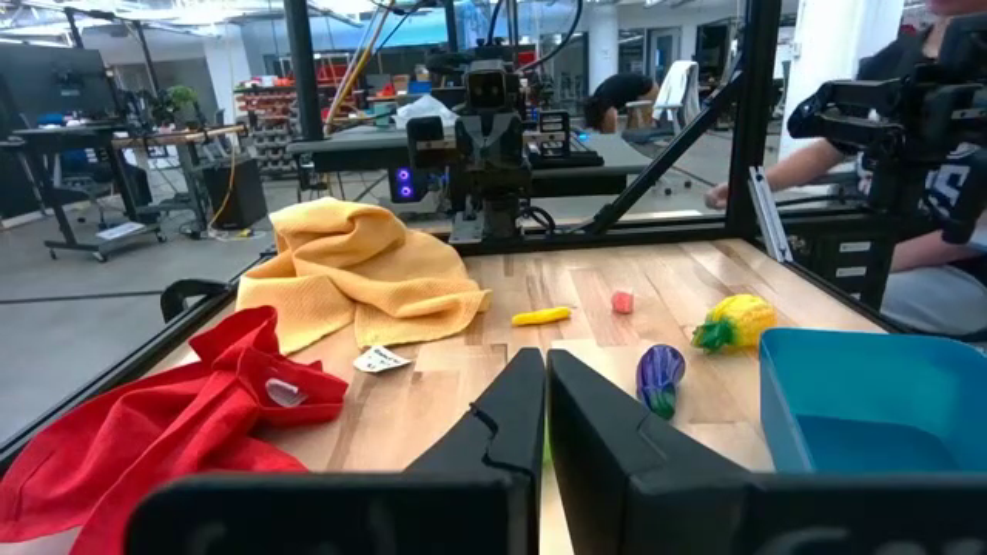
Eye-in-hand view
Tell me, which is farther from the gripper's fingertips: the yellow corn seen at [529, 318] or the red cloth seen at [162, 430]?
Answer: The yellow corn
In the photo, does the yellow toy pineapple seen at [742, 316] lie right or left of the red cloth seen at [162, 430]?
Answer: Right
The yellow toy pineapple seen at [742, 316] is the goal: which vertical direction on screen gets the red cloth seen at [162, 430] there?
Answer: Up
